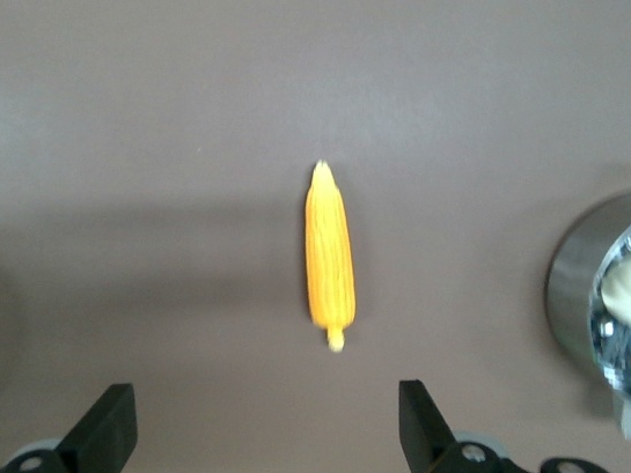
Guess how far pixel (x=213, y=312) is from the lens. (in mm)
Approximately 520 mm.
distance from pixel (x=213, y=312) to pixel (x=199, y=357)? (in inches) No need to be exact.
Approximately 2 in.
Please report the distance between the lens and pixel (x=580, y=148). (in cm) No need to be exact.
Approximately 50 cm.
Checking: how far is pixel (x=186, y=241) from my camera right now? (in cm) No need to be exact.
Approximately 50 cm.
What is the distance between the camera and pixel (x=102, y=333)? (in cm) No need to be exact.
Approximately 52 cm.
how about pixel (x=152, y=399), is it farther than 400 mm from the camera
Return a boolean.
True
